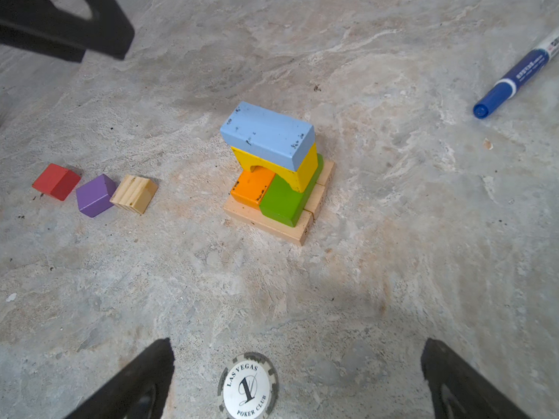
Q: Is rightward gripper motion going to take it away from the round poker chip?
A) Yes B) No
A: A
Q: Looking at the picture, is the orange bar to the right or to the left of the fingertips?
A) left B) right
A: A
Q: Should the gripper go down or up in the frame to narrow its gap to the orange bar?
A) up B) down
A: A
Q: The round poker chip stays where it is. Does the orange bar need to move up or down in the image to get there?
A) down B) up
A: A
